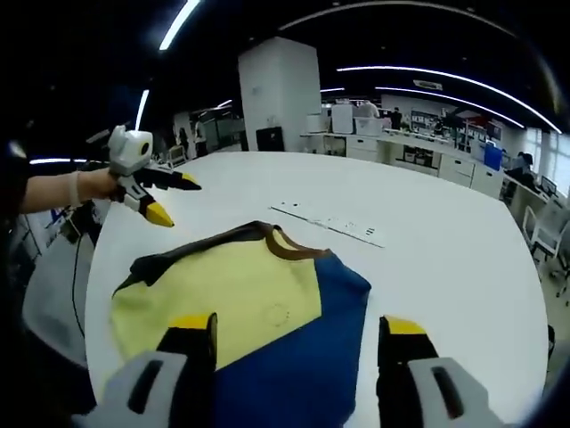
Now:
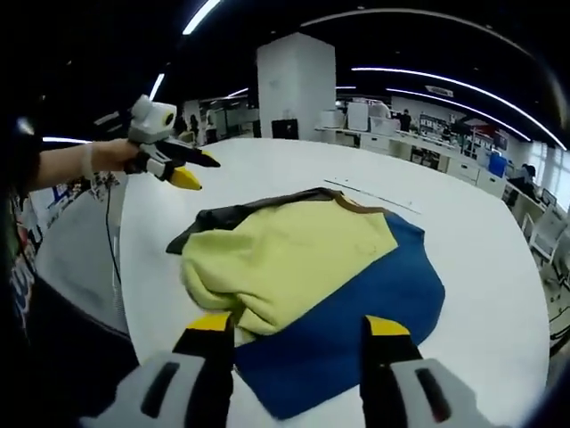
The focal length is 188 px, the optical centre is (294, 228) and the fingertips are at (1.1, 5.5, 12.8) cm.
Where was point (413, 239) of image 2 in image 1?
[349, 300]
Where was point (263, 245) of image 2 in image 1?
[170, 305]
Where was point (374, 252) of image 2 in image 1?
[284, 323]
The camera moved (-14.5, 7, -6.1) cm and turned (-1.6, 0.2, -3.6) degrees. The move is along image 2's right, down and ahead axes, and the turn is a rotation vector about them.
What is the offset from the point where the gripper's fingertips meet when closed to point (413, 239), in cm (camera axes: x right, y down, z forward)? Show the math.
Match in image 1: (349, 300)
Lens distortion: too large to triangulate
Estimated depth ~ 28.3 cm
Right of the camera ~ 21.0 cm
Down from the camera ~ 1.9 cm
Offset = (right, down, depth) - fingertips = (21.0, 1.9, 28.3) - (1.1, 5.5, 12.8) = (19.9, -3.6, 15.5) cm
Between the fingers? no
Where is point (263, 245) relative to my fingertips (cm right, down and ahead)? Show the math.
Match in image 1: (170, 305)
Lens distortion: too large to triangulate
Estimated depth ~ 28.3 cm
Right of the camera = (x - centre x) * depth / focal length = (263 - 294) * 28.3 / 188 = -4.7 cm
Down from the camera = (y - centre y) * depth / focal length = (245 - 228) * 28.3 / 188 = 2.6 cm
Offset = (right, down, depth) - fingertips = (-4.7, 2.6, 28.3) - (1.1, 5.5, 12.8) = (-5.8, -2.9, 15.5) cm
Between the fingers? no
